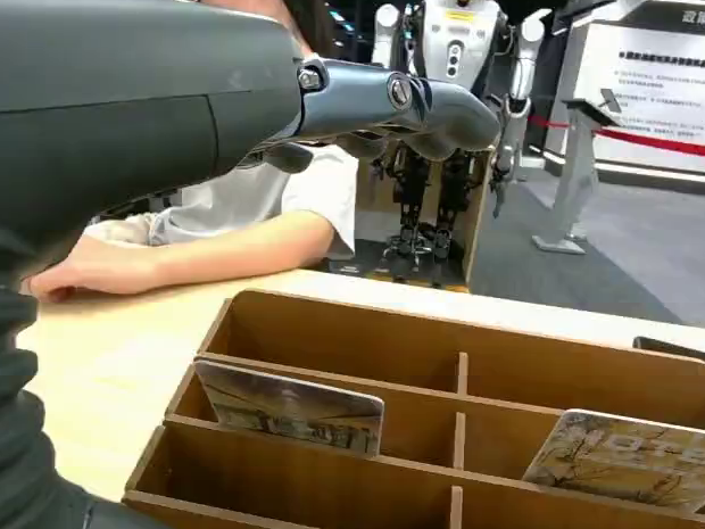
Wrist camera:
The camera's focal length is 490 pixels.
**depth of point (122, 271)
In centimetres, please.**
48.2 cm.

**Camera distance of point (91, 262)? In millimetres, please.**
469 mm.

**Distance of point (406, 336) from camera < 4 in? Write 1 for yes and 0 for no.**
0

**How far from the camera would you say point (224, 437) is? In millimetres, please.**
148 mm.

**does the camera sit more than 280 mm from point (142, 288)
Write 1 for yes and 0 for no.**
1

